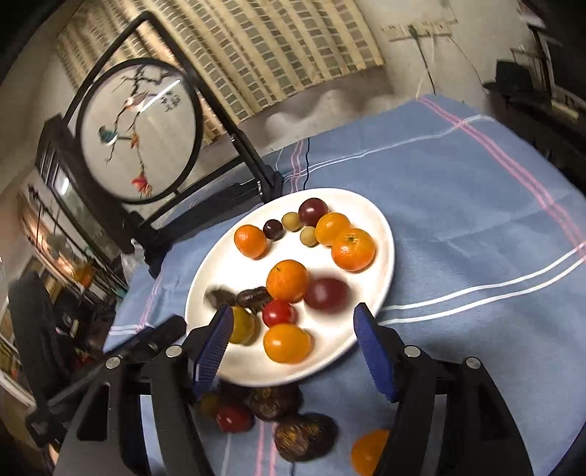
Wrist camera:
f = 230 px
depth of the spot at <130, 326>
Give it in centimetres.
=> About 36.9cm.
Give the depth of the spot at <185, 230> relative to the camera. Give it in centimetres.
=> About 45.5cm.
is the spot at <413, 305> more distant from the lens than the spot at <266, 323>
=> No.
